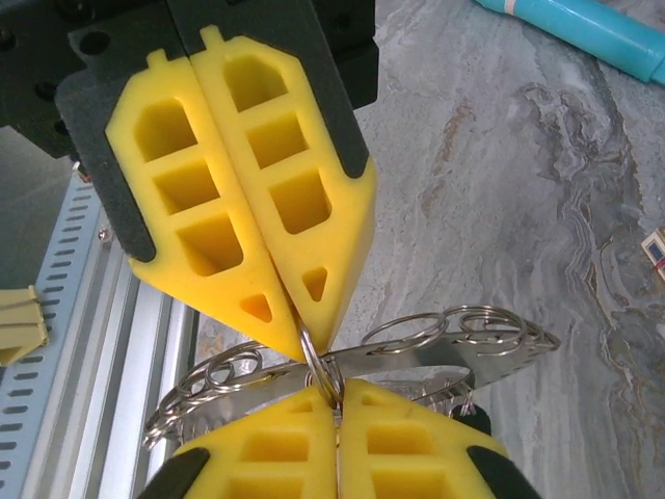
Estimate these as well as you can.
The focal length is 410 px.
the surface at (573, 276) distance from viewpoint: 26 centimetres
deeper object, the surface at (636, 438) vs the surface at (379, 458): the surface at (636, 438)
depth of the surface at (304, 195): 8 centimetres
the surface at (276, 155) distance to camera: 8 centimetres
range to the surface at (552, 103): 33 centimetres
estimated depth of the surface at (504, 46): 37 centimetres
